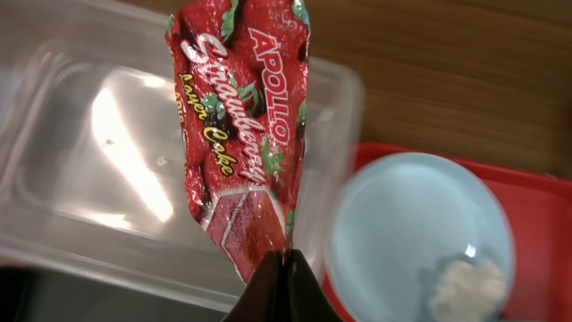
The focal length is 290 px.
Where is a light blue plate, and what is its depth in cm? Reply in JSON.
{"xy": [422, 219], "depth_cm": 30.3}
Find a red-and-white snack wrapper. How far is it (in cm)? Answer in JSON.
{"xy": [237, 40], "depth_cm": 8.7}
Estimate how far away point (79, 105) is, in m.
0.303
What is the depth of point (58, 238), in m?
0.282
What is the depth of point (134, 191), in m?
0.293
